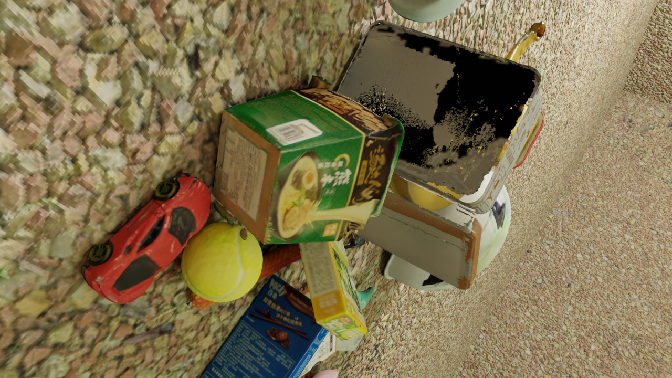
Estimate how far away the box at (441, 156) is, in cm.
49.4
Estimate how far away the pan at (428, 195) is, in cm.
66.2
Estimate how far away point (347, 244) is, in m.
0.596
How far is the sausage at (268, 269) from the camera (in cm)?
48.3
